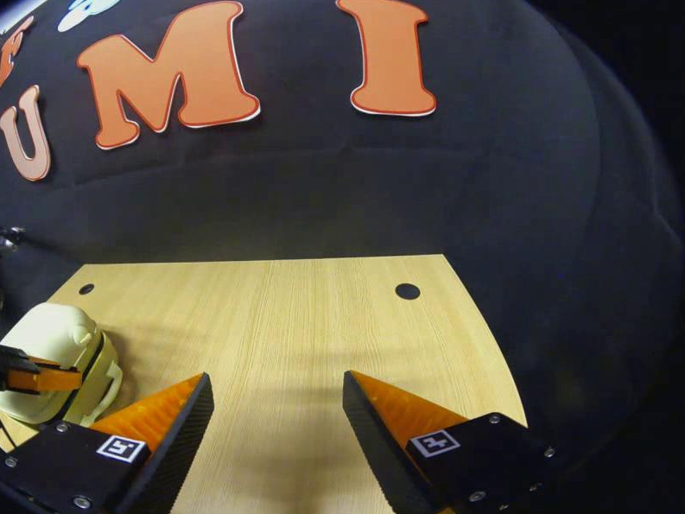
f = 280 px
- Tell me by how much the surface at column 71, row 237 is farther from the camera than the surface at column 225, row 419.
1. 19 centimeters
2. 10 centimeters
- 1. 19 centimeters
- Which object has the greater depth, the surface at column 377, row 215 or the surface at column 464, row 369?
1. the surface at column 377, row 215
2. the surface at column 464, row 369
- 1. the surface at column 377, row 215
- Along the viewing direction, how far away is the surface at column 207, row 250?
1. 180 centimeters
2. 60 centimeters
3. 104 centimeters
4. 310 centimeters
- 2. 60 centimeters
